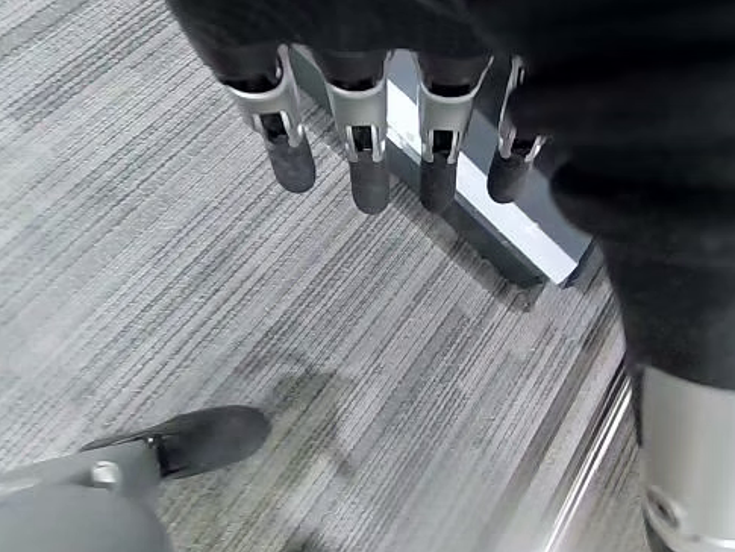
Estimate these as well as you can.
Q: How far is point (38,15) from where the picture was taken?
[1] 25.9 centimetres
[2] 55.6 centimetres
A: 2
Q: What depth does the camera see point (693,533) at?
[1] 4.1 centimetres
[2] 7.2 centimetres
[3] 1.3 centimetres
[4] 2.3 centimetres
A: 2
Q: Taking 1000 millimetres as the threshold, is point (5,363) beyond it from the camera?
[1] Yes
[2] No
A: 2
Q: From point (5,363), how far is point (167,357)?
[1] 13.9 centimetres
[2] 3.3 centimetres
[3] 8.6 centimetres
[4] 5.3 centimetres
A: 1
